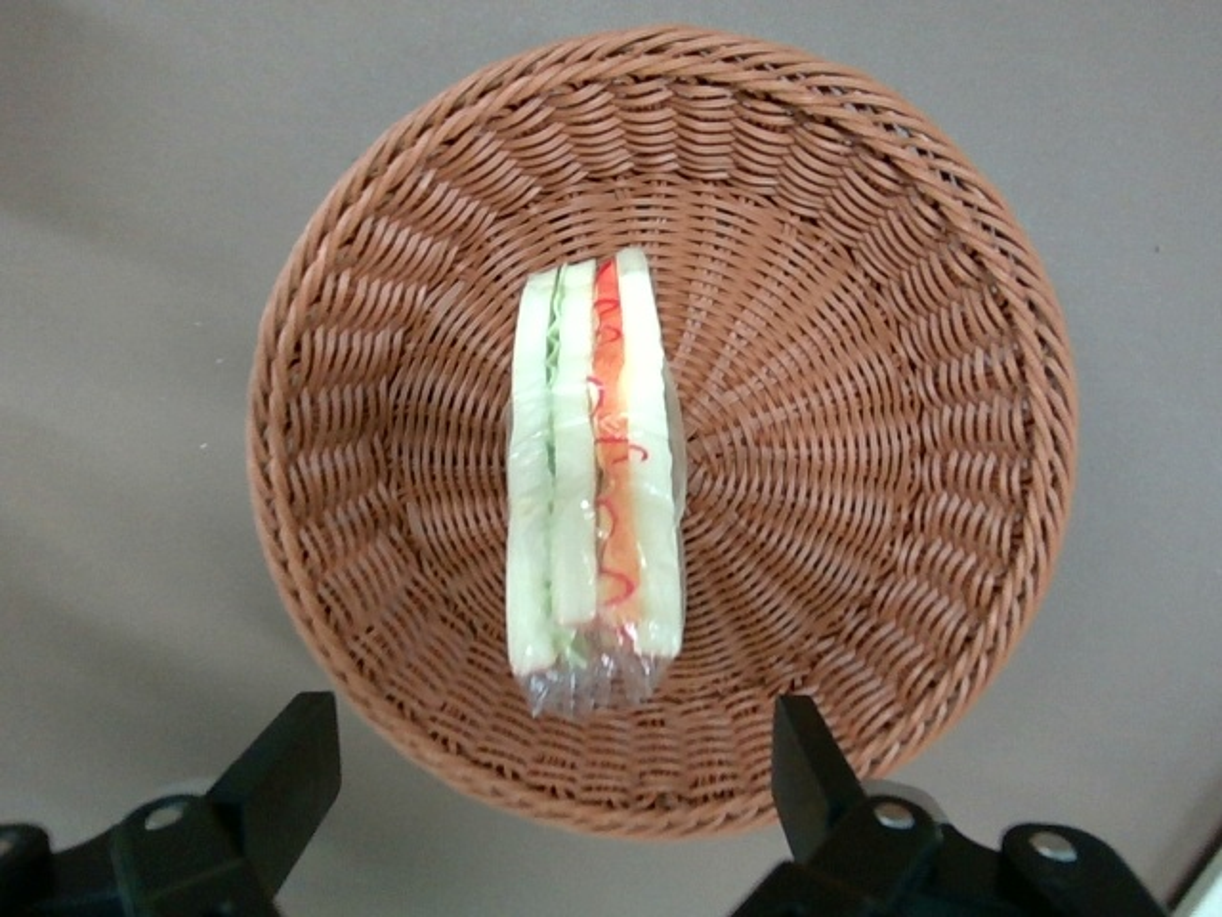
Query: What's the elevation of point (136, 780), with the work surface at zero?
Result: Its height is 0.000 metres.
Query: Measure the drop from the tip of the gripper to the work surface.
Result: I'd estimate 0.162 metres.
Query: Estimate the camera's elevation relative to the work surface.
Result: The camera is at 0.310 metres.
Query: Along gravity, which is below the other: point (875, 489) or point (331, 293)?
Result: It's point (875, 489).
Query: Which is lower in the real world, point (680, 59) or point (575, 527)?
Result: It's point (680, 59).
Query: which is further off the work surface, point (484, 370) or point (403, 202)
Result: It's point (403, 202).
